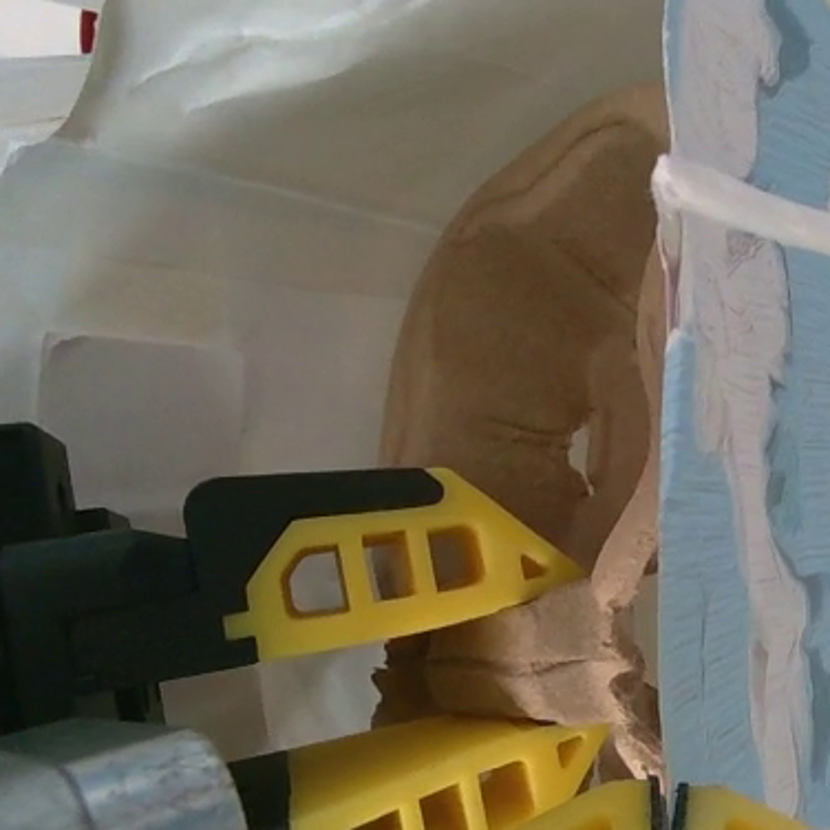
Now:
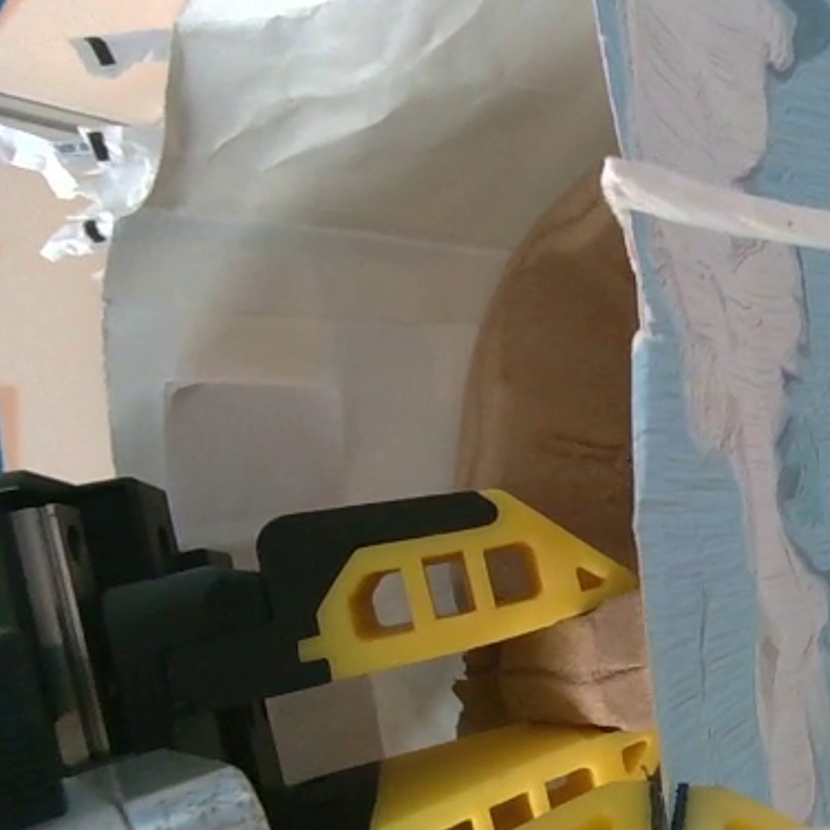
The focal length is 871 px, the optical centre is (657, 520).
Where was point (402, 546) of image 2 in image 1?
moved
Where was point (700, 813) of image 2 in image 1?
on the gripper
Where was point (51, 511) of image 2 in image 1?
moved
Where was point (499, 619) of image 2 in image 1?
moved
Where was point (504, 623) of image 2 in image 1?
moved
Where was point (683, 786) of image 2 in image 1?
on the gripper
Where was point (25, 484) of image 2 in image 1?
moved
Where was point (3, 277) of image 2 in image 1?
out of view
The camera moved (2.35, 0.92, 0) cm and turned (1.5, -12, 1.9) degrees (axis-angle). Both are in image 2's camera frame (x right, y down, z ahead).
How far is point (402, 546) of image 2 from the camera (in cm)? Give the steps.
In image 1: it moved, so can't triangulate
Depth ≈ 14.0 cm
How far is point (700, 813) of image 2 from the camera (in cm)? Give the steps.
In image 1: it moves with the camera, so can't triangulate
Depth ≈ 8.3 cm
